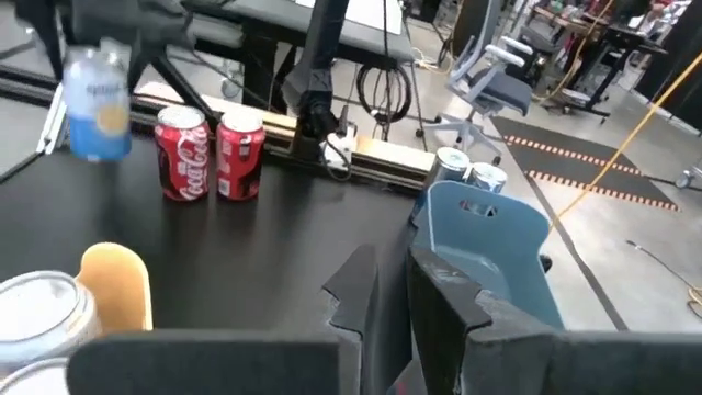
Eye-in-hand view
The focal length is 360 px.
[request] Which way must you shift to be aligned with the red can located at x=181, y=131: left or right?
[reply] left
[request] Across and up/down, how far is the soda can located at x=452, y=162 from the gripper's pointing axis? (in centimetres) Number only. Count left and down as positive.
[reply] [-13.2, +7.9]
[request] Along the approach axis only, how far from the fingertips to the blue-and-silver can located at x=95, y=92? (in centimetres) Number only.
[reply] 31.7
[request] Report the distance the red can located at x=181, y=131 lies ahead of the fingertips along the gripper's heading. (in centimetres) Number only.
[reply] 34.7
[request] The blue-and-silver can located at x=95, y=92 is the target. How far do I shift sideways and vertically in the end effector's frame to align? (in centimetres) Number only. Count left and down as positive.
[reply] [+30.6, -2.9]
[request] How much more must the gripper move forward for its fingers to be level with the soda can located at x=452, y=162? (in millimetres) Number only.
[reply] 418
